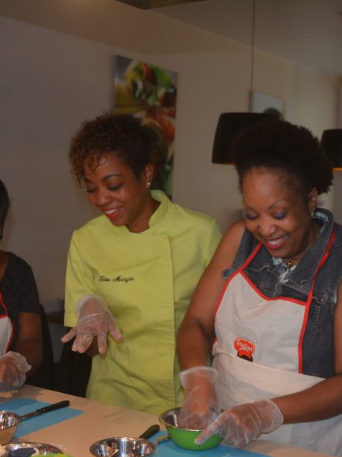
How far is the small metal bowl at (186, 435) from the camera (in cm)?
154.2
